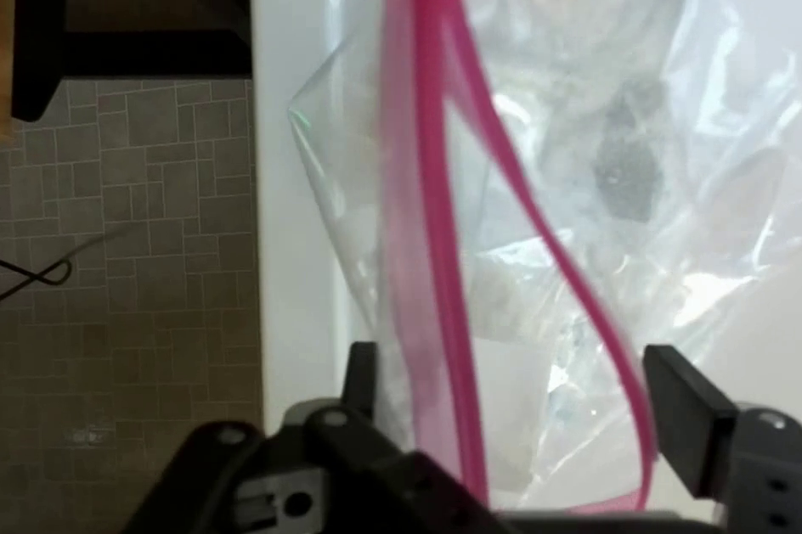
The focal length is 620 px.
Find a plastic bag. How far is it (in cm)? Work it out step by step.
Location: (649, 185)
Endpoints: (338, 254), (788, 254)
Size in pixels = 788 − 338 = 450 px
True size ≈ 17.4 cm
Distance from the camera = focal length × true size / size in pixels = 620 × 17.4 / 450 = 24.0 cm
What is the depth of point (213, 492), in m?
0.097
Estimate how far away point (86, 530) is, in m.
1.320
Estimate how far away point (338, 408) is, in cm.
12.2
